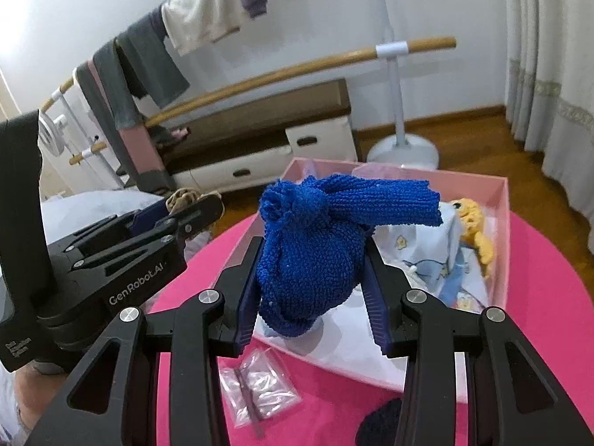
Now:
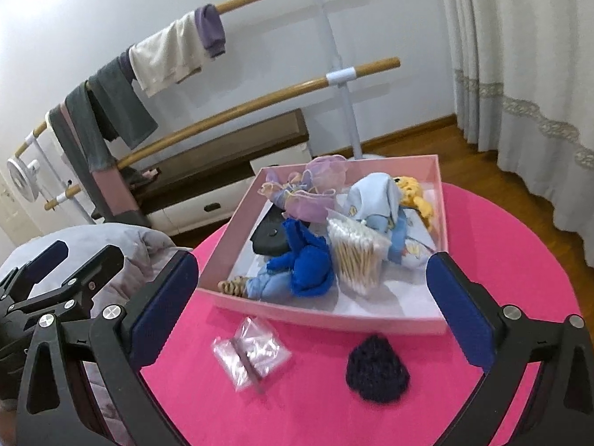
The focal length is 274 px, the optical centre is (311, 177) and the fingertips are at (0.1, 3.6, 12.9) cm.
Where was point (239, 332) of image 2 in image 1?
[246, 361]
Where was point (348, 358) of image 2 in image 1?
[363, 418]
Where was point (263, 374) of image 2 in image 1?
[265, 414]
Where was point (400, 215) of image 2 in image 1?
[457, 260]
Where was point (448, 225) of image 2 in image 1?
[508, 276]
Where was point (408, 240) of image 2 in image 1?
[461, 293]
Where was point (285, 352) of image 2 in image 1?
[294, 395]
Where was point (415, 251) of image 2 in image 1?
[466, 307]
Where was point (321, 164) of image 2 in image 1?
[370, 170]
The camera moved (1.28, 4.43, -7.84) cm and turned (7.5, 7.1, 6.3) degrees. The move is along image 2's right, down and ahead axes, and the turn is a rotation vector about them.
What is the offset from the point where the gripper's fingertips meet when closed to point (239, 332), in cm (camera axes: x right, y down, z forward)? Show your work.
Same point in image 1: (246, 361)
Lens distortion: too large to triangulate
Estimated depth ≈ 26.0 cm
Right of the camera ≈ -7.9 cm
Down from the camera ≈ 17.2 cm
From the fingertips = (right, down, depth) - fingertips = (-7.9, 17.2, 26.0) - (0.1, 3.6, 12.9) = (-8.0, 13.6, 13.1) cm
Between the fingers? no
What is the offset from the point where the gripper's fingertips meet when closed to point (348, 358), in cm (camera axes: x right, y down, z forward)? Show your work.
Same point in image 1: (363, 418)
Lens distortion: too large to triangulate
Estimated depth ≈ 21.0 cm
Right of the camera ≈ 3.4 cm
Down from the camera ≈ 16.7 cm
From the fingertips = (right, down, depth) - fingertips = (3.4, 16.7, 21.0) - (0.1, 3.6, 12.9) = (3.3, 13.1, 8.1) cm
Between the fingers? no
